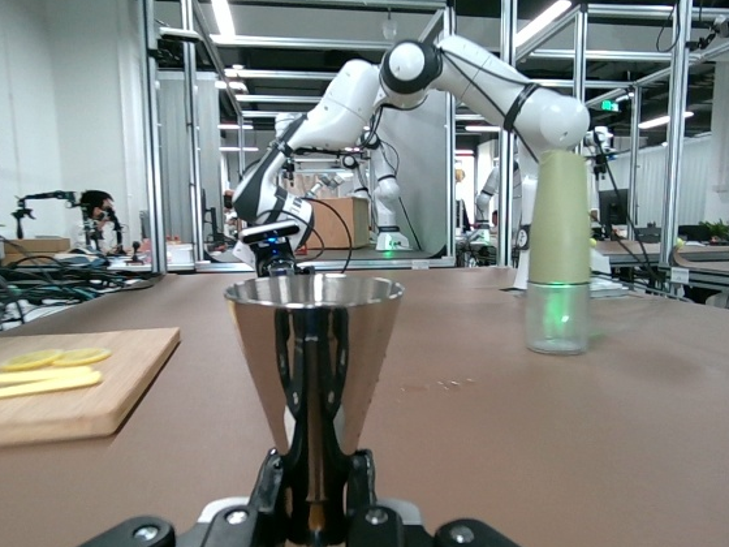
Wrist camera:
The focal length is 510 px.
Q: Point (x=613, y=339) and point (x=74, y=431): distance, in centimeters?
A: approximately 61.4 centimeters
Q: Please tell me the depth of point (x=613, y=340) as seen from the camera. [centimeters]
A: approximately 65.7 centimeters
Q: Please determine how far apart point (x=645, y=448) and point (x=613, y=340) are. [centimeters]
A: approximately 34.8 centimeters
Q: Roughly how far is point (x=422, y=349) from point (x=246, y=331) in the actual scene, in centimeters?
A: approximately 51.2 centimeters
